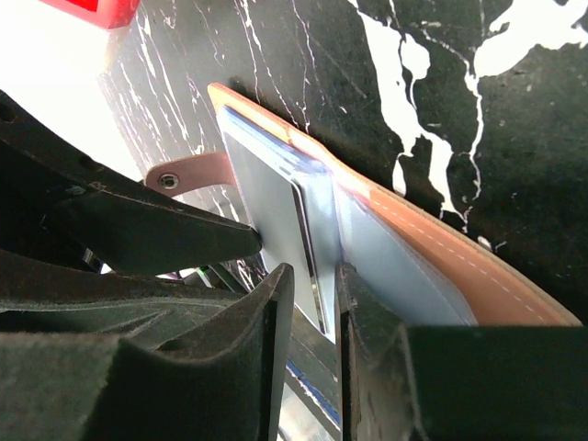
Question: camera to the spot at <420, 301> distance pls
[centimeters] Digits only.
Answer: 9.9

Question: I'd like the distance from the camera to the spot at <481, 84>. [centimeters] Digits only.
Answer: 6.8

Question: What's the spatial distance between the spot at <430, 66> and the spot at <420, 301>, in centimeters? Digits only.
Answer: 5.6

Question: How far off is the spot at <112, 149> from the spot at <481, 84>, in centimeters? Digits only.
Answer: 64.5

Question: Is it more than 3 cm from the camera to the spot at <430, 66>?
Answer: yes

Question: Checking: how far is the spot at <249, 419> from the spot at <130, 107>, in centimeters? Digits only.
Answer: 38.7

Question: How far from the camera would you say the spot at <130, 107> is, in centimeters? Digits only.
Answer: 40.6

